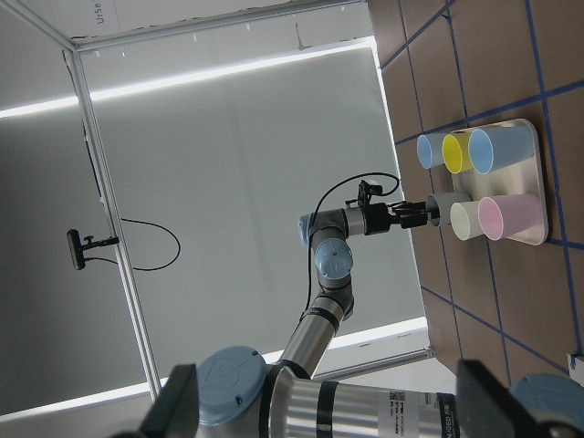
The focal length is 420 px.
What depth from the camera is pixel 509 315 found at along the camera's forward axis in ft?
2.968

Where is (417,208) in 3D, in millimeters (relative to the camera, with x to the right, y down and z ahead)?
(299, -26, 1028)

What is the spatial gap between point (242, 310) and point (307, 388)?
1348mm

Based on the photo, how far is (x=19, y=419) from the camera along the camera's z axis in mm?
2048

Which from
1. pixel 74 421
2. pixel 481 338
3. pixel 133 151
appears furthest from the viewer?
pixel 74 421

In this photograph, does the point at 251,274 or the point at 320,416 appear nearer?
the point at 320,416

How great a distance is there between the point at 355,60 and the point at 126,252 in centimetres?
127.0

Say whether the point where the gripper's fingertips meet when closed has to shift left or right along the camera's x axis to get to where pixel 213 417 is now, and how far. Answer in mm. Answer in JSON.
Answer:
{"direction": "left", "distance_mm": 117}

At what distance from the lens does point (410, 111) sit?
1.194 m

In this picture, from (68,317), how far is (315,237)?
159.5 centimetres

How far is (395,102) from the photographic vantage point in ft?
4.229

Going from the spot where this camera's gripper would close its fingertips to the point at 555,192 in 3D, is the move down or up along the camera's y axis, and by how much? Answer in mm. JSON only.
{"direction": "up", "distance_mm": 101}

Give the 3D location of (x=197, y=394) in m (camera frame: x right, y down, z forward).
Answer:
(-0.035, 0.063, 0.153)

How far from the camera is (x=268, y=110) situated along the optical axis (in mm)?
1878

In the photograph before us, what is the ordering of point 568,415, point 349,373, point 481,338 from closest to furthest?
point 568,415 < point 481,338 < point 349,373

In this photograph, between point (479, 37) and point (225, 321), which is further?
point (225, 321)

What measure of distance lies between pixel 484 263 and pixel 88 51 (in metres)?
1.301

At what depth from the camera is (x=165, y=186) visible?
1866mm

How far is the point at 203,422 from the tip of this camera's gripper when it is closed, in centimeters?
47.3

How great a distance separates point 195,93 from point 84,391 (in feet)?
4.910

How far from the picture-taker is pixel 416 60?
42.61 inches

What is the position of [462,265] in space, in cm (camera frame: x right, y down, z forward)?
(42.9, 12.0, 108.2)

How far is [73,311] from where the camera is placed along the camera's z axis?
6.570 ft

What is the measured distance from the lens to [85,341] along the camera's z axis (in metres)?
2.013

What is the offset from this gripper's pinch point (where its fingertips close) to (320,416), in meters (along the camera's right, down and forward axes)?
(0.023, 0.200, 0.394)

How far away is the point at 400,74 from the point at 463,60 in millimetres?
352

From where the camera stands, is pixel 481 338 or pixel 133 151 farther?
pixel 133 151
